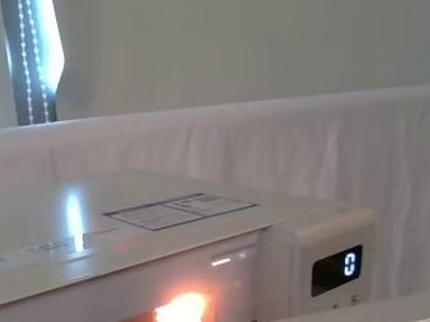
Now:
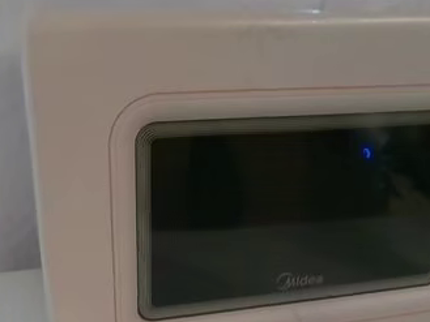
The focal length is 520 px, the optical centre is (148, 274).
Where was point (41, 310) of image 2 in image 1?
out of view
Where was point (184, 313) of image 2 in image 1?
out of view
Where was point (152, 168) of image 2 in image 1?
out of view
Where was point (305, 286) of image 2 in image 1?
out of view
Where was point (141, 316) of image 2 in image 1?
out of view
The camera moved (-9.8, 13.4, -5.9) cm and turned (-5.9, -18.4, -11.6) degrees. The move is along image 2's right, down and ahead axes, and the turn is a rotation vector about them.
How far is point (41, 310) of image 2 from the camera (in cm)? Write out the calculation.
Same point in image 1: out of view, so can't triangulate
Depth by eye ≈ 50.0 cm
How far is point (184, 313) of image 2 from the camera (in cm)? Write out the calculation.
Same point in image 1: out of view, so can't triangulate
Depth by eye ≈ 34.0 cm
